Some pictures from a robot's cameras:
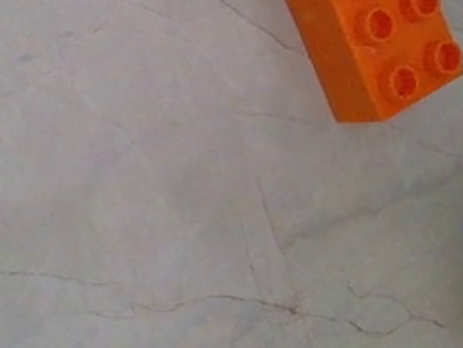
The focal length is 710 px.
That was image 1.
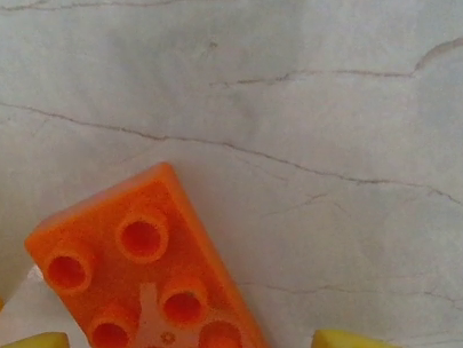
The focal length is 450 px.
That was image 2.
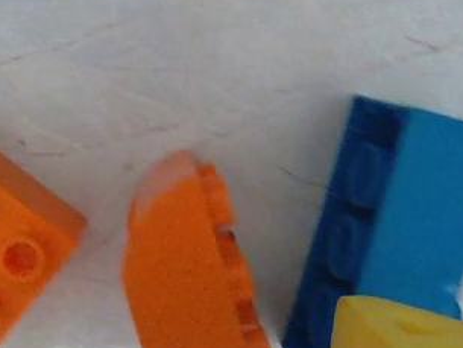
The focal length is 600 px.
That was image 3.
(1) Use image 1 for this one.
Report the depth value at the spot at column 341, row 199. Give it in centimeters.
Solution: Depth: 21.0 cm.
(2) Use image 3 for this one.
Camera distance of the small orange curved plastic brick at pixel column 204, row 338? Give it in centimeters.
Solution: The small orange curved plastic brick at pixel column 204, row 338 sits about 11.6 cm away.
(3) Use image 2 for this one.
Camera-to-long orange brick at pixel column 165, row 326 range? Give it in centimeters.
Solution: It's 8.8 cm away.
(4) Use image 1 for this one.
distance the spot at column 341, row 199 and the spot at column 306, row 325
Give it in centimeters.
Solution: About 3.6 cm.
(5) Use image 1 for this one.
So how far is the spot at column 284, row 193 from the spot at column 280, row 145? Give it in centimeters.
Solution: ~1.3 cm
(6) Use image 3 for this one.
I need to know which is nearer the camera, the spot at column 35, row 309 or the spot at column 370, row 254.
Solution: The spot at column 370, row 254 is nearer.
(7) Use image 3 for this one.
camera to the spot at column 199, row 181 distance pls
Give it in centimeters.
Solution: About 11.1 cm from the camera.
